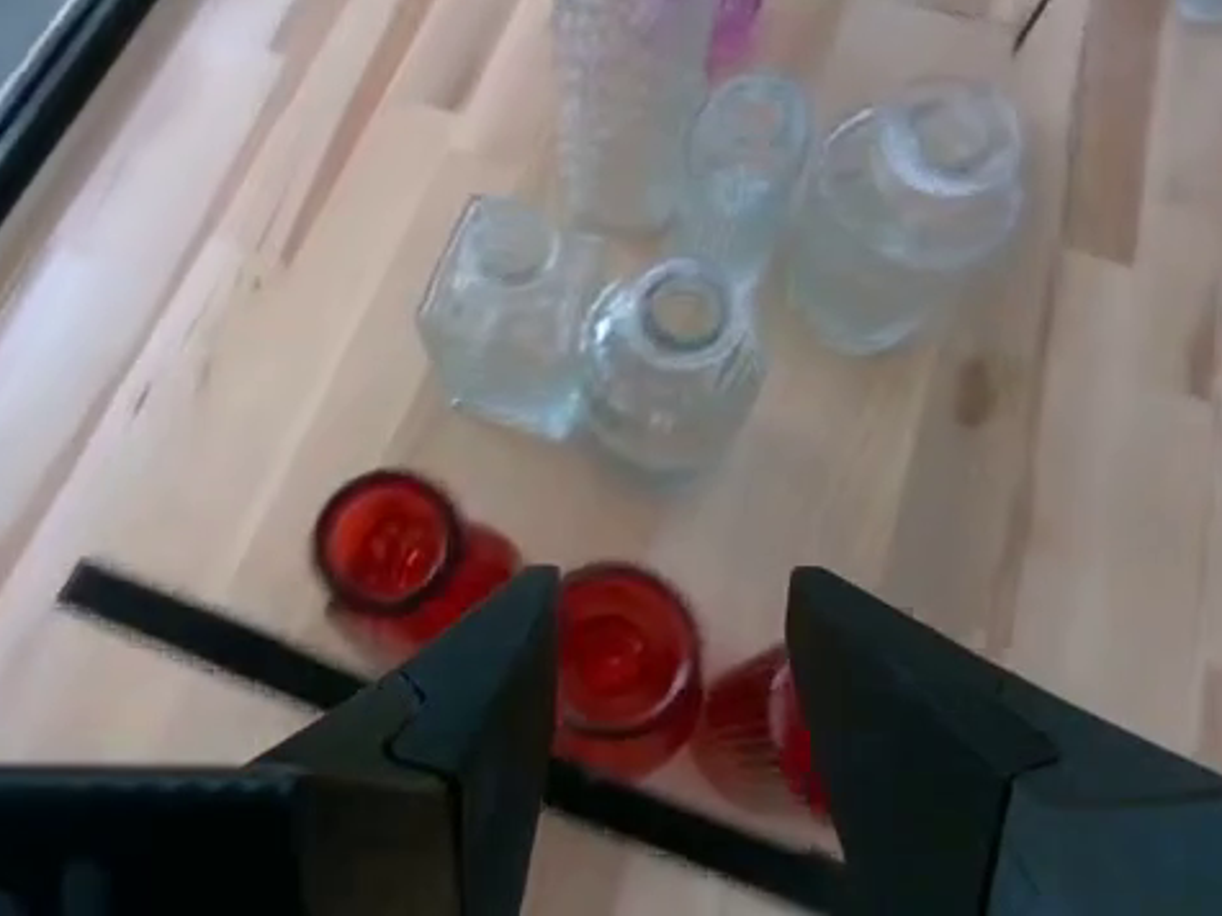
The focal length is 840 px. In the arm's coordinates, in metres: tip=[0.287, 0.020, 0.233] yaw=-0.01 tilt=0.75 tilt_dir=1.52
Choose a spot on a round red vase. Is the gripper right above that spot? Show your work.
Round red vase: pixel (631, 647)
Going straight down, the gripper lands at: (640, 698)
Offset right in the image ≈ -0.002 m
Offset up in the image ≈ 0.012 m
Image right, in the arm's axes = (cos(yaw), sin(yaw)) = (cos(-0.01), sin(-0.01)) = (1.000, -0.010)
Image up, in the arm's axes = (-sin(yaw), cos(yaw)) = (0.010, 1.000)
Move = offset right · image right + offset up · image up = -0.002 · (1.000, -0.010) + 0.012 · (0.010, 1.000) = (-0.002, 0.012) m
Target = tip + move = (0.287, 0.020) + (-0.002, 0.012) = (0.285, 0.032) m
Distance to move = √((-0.002)² + 0.012²) = 0.012 m
Lined up (within 0.02 m)? 0.012 < 0.02, so yes
